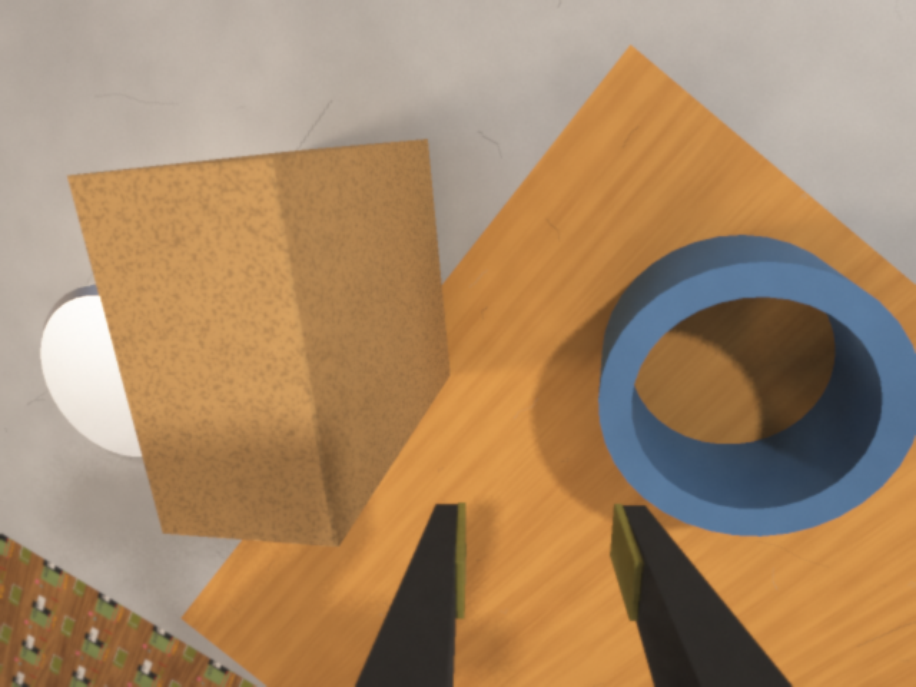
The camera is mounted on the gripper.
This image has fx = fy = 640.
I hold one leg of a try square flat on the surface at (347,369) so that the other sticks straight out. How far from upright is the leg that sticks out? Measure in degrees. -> 90 degrees
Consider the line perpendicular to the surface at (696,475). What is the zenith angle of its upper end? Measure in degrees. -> 90 degrees
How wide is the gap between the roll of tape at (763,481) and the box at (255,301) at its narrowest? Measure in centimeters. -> 6.6 cm
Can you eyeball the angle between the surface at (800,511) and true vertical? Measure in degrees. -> 90 degrees
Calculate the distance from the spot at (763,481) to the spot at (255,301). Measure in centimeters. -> 19.1 cm
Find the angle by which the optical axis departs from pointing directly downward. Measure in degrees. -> 23 degrees
